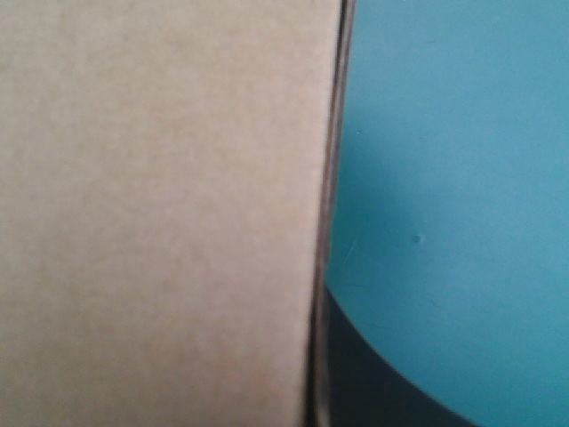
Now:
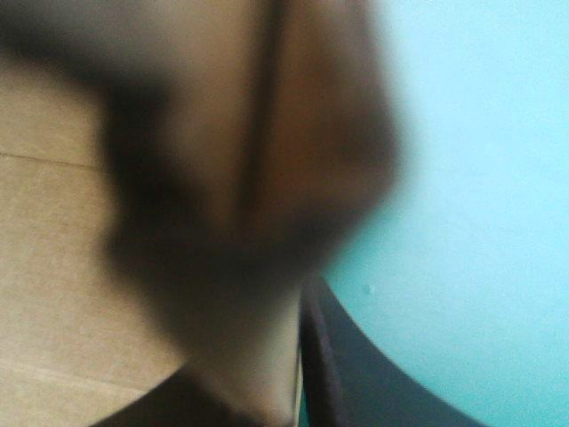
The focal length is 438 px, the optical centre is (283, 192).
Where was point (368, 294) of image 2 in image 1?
[420, 243]
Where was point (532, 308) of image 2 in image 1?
out of view
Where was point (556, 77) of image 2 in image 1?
out of view
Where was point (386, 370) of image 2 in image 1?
on the gripper
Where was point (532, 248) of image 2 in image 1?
out of view
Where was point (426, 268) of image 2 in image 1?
[476, 217]
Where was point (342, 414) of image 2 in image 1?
on the gripper
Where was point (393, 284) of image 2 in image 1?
[444, 233]
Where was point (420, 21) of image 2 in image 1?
out of view
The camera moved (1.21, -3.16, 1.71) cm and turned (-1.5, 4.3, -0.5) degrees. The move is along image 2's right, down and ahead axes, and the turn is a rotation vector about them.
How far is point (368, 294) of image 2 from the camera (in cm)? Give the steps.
Match in image 1: (420, 243)
Lens distortion: small
Without the rotation = (420, 243) rotated by (1.5, -4.3, 0.5) degrees = (384, 232)
Disparity in y = 232 − 294 = -62 px
Pixels from centre = 232 − 192 = 40 px
Depth = (focal length × move down − pixels from centre × move ahead) ÷ disparity = (438 × (-3.16) − 40 × 1.71) ÷ (-62) = (-1384.08 − 68.4) ÷ (-62) = -1452.48 ÷ (-62) = 23.4 cm
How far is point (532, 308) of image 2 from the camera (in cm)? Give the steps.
Match in image 1: out of view, so can't triangulate
Depth ≈ 22.4 cm
